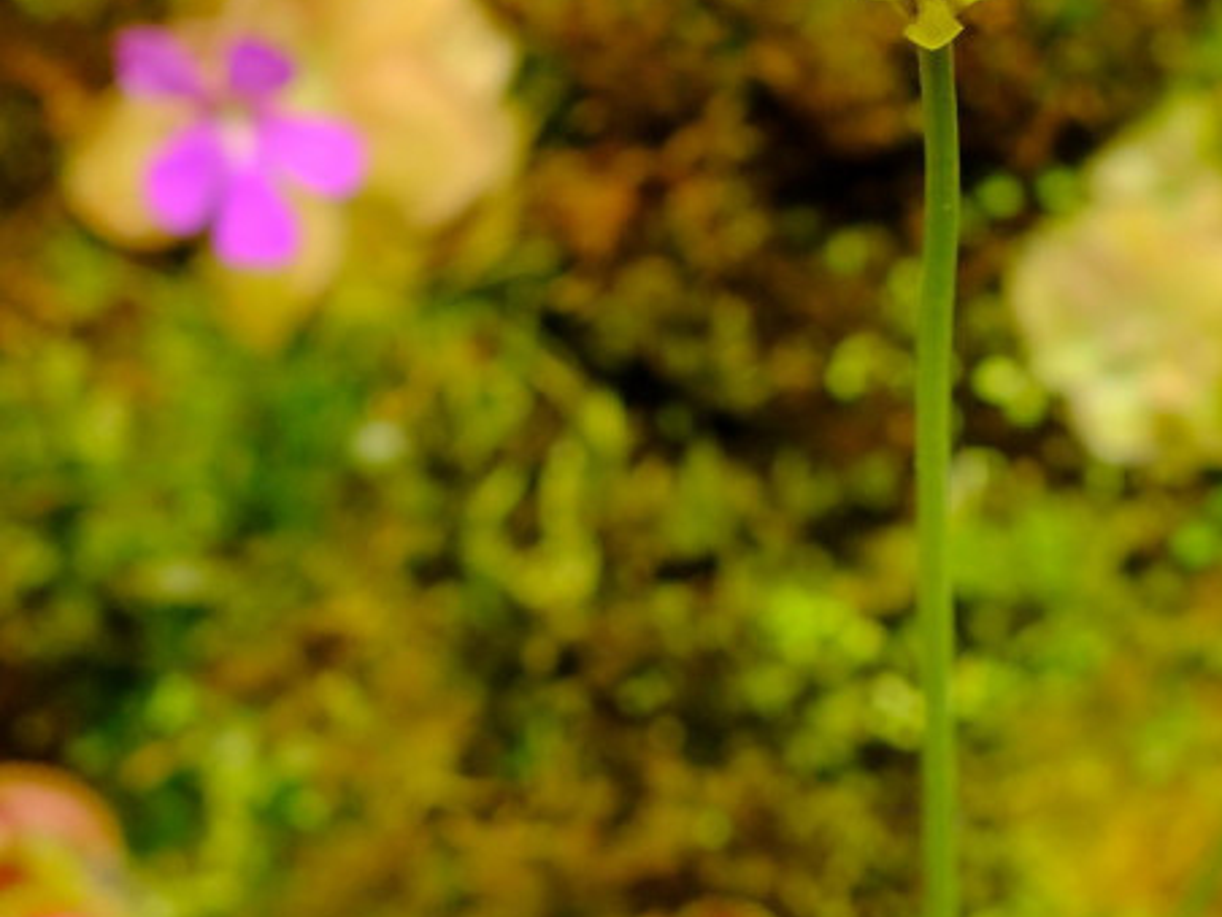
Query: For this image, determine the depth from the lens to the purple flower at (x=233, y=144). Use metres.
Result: That's 0.256 m.
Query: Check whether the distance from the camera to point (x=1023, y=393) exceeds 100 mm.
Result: Yes.
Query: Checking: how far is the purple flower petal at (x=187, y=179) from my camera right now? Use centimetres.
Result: That's 25.6 cm.
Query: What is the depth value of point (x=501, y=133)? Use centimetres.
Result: About 26.2 cm from the camera.
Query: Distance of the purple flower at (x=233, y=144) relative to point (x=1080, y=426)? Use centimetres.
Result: Around 8.3 cm.
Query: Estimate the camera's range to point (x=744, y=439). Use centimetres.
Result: I'd say 25.7 cm.
